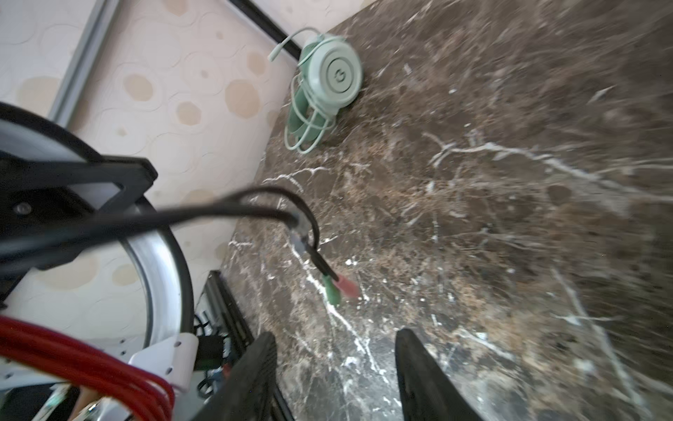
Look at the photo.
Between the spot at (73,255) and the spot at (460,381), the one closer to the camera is the spot at (73,255).
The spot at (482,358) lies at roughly 20.0 centimetres from the camera.
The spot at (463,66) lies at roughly 29.7 centimetres from the camera.
